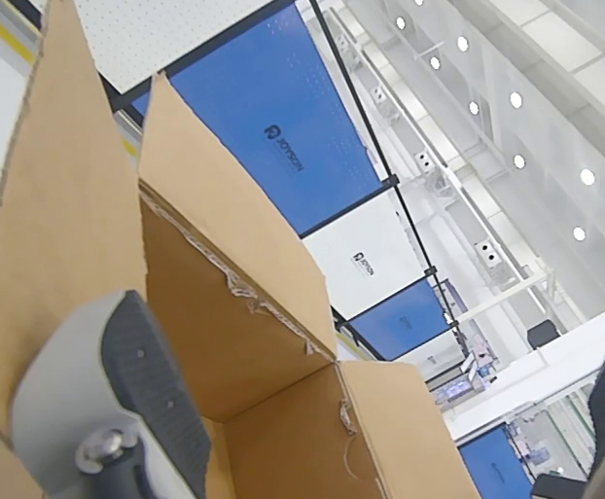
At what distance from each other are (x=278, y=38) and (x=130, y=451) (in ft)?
8.401

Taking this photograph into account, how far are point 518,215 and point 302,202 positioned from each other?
625.7 cm

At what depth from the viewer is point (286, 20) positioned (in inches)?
92.87

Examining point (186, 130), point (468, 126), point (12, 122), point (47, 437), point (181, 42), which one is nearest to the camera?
point (47, 437)

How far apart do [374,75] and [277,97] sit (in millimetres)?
7445

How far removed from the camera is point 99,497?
7.4 centimetres

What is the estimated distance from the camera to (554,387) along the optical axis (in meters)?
5.411

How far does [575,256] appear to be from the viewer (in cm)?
745.4

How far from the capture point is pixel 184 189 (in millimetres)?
358

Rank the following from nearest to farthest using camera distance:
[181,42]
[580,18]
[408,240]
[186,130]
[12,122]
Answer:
[186,130]
[12,122]
[181,42]
[408,240]
[580,18]

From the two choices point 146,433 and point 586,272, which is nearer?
point 146,433

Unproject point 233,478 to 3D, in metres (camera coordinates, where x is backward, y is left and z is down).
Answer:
(-0.494, 0.076, 0.247)

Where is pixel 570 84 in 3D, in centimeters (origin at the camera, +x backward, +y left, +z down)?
(-678.3, -405.8, -256.5)

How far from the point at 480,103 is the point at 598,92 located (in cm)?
276.3

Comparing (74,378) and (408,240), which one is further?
(408,240)

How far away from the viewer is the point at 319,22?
2403 millimetres

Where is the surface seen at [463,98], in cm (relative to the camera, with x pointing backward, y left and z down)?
(-905.6, -313.7, -296.6)

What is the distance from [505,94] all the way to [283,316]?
897.2cm

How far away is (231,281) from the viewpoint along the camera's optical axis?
388 mm

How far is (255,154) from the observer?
2.883 meters

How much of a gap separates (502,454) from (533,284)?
3.149 m

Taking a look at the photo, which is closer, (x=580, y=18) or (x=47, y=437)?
(x=47, y=437)

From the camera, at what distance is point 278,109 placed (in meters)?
2.696
